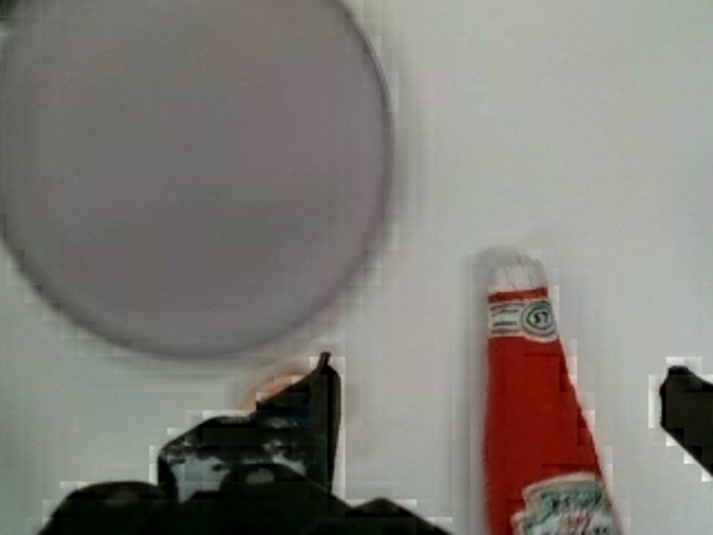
Looking through the camera, the surface at [112, 511] is about 93 millimetres away.
The range from the camera to the surface at [128, 502] is 95 millimetres.
The Euclidean distance from the surface at [112, 511] to the surface at [515, 81] measures 331 millimetres.
The depth of the surface at [669, 355] is 395 millimetres.
From where the picture was taken, the surface at [698, 183] is about 384 millimetres away.
The depth of the surface at [321, 322] is 386 millimetres.
The surface at [575, 228] sits 384 millimetres from the camera.
